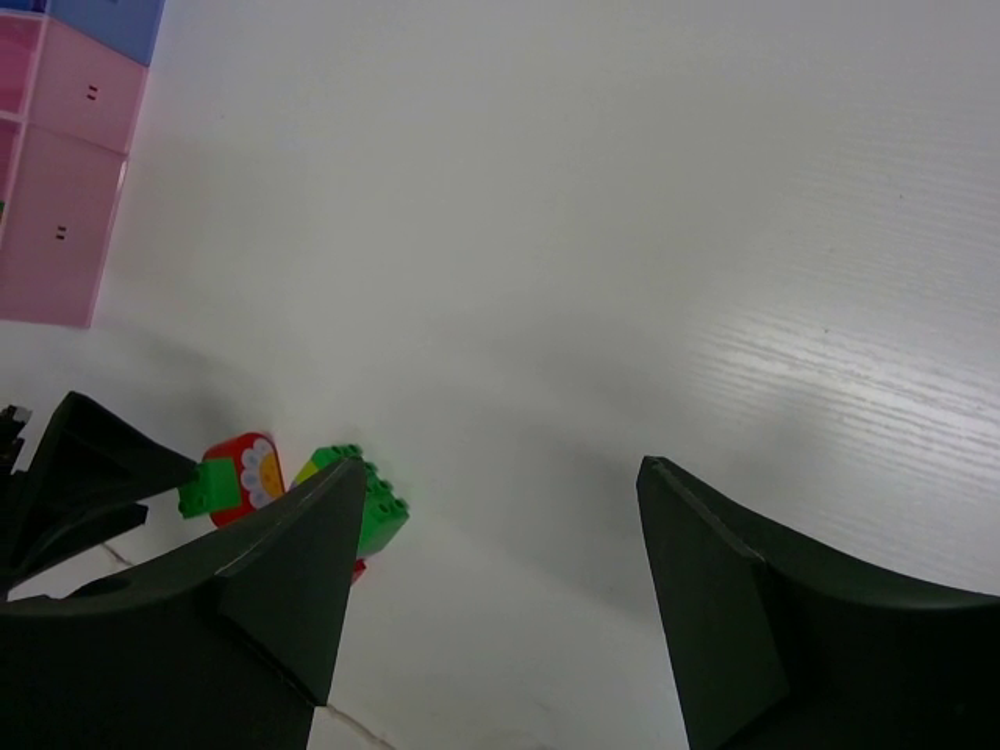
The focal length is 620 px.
Operator: Relative to where the hand is now, is the small green lego at (213,492) left or right?
Robot: left
Operator: how far ahead of the gripper tips is the small green lego at (213,492) along its axis
(Unit: cm)
Robot: 11.5
